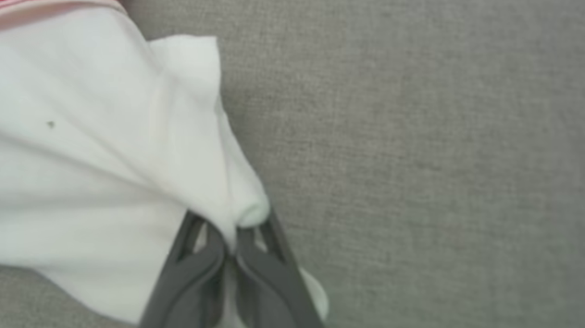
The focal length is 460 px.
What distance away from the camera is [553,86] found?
0.588 feet

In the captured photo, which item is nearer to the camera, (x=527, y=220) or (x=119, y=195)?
(x=119, y=195)

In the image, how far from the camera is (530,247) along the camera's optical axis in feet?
0.49

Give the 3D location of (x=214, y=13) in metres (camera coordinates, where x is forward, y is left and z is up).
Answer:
(0.193, 0.034, 0.065)

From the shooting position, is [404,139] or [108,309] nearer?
[108,309]

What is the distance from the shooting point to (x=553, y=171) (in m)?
0.16

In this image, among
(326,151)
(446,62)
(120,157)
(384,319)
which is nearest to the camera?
(120,157)

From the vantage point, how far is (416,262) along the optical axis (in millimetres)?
146

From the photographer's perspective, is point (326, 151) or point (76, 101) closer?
point (76, 101)

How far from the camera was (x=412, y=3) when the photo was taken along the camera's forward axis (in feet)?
0.65

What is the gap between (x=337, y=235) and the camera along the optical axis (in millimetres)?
149

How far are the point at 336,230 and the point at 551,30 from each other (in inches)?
4.87

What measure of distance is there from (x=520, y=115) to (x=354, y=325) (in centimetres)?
9.7

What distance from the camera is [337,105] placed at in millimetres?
172

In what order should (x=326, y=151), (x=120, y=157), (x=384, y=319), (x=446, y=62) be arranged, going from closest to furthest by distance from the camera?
(x=120, y=157) < (x=384, y=319) < (x=326, y=151) < (x=446, y=62)

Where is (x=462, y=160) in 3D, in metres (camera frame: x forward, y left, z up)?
(0.163, -0.057, 0.001)

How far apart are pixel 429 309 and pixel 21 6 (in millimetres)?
152

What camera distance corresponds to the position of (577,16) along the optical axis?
0.650 feet

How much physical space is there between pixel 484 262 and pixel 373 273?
0.111ft

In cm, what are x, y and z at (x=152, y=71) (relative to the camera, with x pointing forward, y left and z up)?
(12.0, 3.8, 2.5)

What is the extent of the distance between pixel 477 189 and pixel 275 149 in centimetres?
6.8

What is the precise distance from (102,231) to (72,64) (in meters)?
0.05

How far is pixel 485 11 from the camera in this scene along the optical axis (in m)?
0.20
